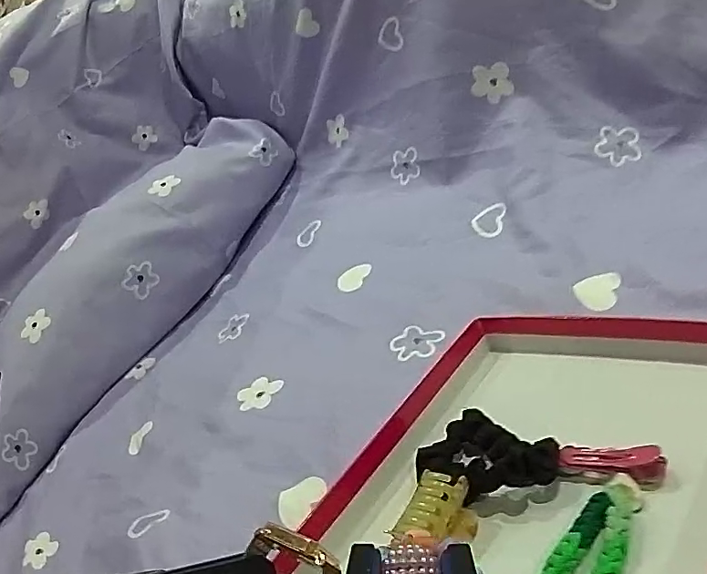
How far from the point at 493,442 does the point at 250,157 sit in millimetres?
575

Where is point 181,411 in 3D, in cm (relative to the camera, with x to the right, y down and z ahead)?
(-16.4, 11.1, 50.3)

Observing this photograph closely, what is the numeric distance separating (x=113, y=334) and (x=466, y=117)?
0.454 metres

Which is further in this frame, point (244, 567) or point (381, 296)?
point (381, 296)

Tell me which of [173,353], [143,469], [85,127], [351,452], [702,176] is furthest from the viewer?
[85,127]

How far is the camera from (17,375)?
1.816ft

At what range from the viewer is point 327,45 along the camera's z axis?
2.123ft

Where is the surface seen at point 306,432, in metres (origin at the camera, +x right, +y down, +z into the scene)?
(-0.035, 0.103, 0.393)

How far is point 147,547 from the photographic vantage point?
34.6 centimetres

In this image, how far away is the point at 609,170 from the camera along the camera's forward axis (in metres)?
0.445

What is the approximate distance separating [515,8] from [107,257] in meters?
0.524

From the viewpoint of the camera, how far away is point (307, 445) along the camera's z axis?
37.8cm

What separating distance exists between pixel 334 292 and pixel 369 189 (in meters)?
0.159

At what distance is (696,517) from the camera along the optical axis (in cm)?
20.2

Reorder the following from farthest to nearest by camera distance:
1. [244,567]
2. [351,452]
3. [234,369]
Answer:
[234,369] > [351,452] > [244,567]

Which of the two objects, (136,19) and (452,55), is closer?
(452,55)

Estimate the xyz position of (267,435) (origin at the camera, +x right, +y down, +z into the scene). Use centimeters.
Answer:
(-6.6, 11.0, 41.2)

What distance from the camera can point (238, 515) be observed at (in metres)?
0.349

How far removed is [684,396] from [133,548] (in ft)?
1.238

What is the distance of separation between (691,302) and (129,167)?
81.6cm

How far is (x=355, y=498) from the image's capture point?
31.0 centimetres

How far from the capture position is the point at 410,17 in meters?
0.551

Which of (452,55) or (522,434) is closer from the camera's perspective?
(522,434)
